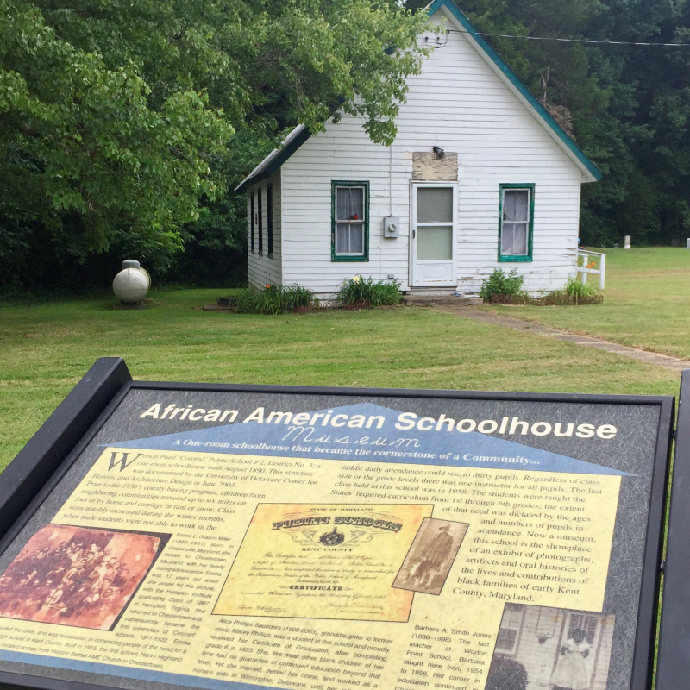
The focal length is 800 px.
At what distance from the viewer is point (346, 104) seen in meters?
15.7

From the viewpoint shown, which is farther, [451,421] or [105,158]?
[105,158]

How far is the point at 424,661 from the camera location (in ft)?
6.36

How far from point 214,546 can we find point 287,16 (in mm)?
14344

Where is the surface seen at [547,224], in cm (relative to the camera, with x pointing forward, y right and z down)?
(1767, 444, -264)

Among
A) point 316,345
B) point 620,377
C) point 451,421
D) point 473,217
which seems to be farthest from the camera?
point 473,217

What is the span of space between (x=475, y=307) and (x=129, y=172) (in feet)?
25.1

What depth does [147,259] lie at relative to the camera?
23.2 m

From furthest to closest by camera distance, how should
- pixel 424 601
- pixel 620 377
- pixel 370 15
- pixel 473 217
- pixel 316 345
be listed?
pixel 473 217, pixel 370 15, pixel 316 345, pixel 620 377, pixel 424 601

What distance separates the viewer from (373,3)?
1800 cm

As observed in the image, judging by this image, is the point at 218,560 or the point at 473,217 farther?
the point at 473,217

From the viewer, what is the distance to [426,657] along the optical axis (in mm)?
1948

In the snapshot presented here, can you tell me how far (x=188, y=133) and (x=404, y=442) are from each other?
1001 centimetres

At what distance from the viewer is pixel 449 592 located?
2.07m

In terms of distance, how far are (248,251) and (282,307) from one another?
7.43 metres

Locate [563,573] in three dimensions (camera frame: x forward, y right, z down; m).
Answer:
(2.04, 0.56, 0.58)

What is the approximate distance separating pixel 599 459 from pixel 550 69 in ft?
177

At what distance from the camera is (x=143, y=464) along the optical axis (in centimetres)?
267

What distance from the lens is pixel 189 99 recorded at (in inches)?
455

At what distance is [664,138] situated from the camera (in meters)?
56.3

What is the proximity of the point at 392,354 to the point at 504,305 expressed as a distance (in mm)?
7596

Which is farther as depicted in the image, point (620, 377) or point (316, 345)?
point (316, 345)

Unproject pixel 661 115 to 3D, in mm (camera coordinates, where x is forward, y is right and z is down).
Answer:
(55562, 21902, -15883)
